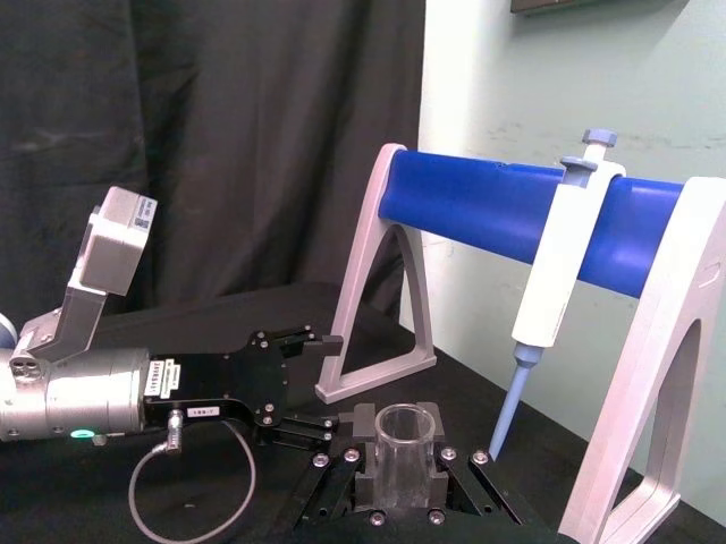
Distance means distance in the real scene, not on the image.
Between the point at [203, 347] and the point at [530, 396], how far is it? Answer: approximately 63.2 centimetres
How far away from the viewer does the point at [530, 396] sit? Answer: approximately 88.6 centimetres
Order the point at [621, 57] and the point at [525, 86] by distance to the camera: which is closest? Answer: the point at [621, 57]
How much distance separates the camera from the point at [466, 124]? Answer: approximately 90.2 centimetres
